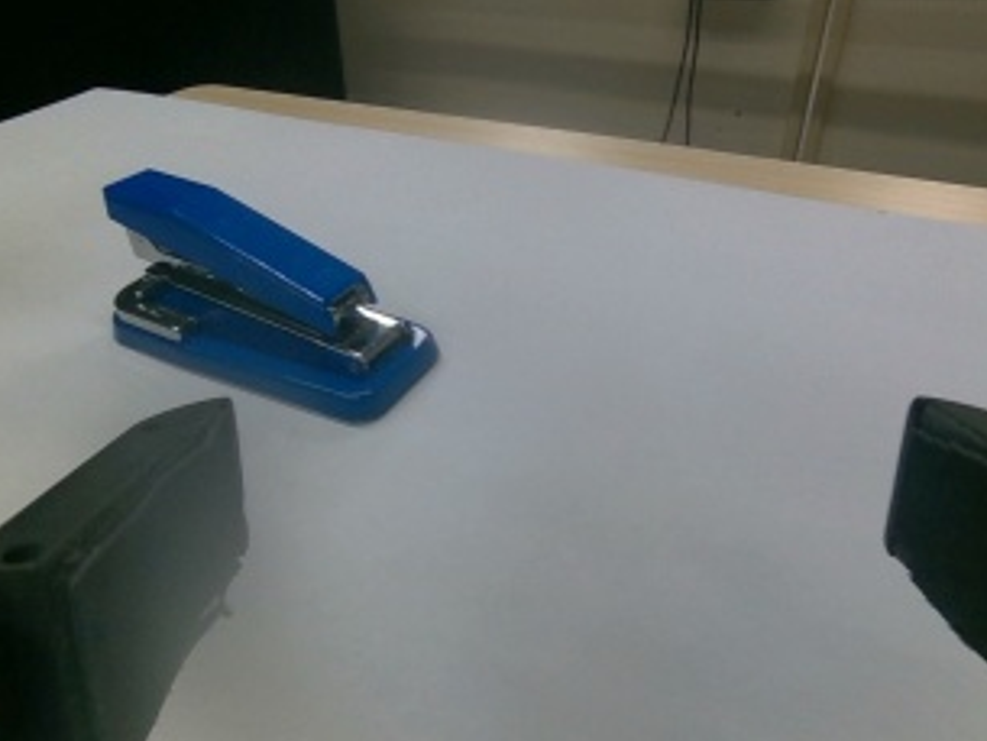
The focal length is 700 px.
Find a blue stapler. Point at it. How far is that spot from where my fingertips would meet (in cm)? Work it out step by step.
Where the fingertips would meet: at (555, 431), depth ≈ 11.2 cm
Blue stapler: at (247, 305), depth ≈ 25.6 cm
Forward = object depth - fingertip depth = 25.6 - 11.2 = 14.4 cm
Right of the fingertips ≈ -10.1 cm
Down from the fingertips ≈ -3.5 cm
Distance = √(forward² + right² + down²) = √(14.4² + (-10.1)² + (-3.5)²) = 17.9 cm
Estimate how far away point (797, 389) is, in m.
0.241
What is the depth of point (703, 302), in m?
0.287
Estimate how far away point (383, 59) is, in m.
1.568
